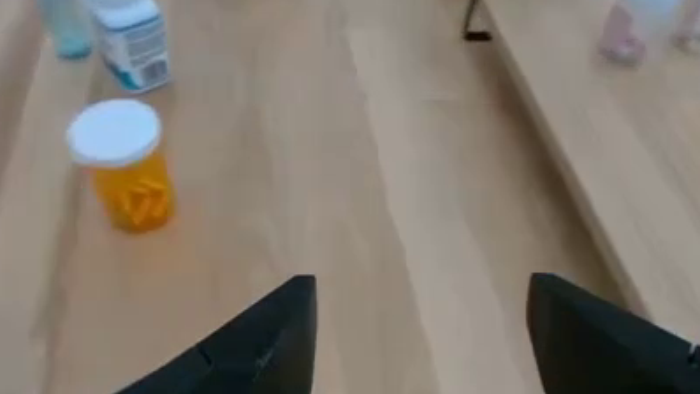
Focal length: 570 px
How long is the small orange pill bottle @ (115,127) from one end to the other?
7.5 cm
